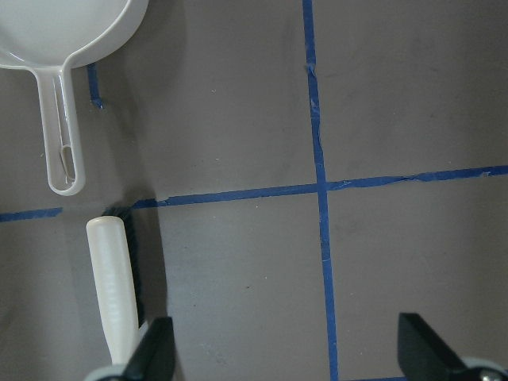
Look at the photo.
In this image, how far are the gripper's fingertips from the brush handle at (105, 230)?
Something like 278 millimeters.
